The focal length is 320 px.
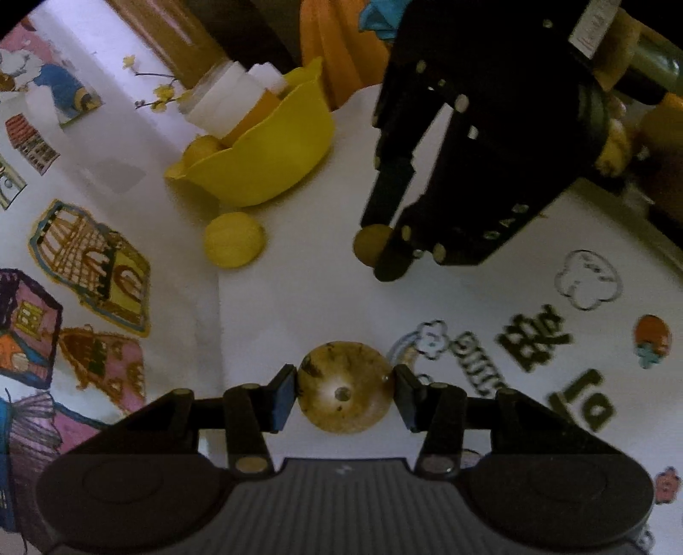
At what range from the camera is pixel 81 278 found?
0.468 ft

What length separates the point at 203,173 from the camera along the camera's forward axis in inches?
10.89

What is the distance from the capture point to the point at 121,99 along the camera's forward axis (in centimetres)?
26.8

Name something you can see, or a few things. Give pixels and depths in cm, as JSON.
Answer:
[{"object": "speckled tan fruit", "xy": [343, 388], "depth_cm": 13.6}, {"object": "white table", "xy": [316, 290], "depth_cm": 24.0}]

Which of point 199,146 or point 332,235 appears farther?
point 199,146

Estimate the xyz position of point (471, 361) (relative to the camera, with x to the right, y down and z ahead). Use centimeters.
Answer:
(6.8, 3.5, 15.8)

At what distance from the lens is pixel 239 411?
86 millimetres

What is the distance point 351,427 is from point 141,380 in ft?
0.39

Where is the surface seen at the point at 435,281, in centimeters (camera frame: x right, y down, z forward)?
(5.8, -0.9, 19.5)

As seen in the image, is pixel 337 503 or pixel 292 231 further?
pixel 292 231

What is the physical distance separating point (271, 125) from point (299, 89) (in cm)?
4.3

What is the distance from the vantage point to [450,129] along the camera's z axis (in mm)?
96

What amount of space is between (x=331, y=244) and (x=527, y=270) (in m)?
0.15

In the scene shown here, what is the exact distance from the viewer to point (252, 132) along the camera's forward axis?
0.24 m

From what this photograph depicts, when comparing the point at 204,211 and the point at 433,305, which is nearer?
the point at 433,305

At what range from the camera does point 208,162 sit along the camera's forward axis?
10.16 inches

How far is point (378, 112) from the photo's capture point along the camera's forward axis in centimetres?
15.4
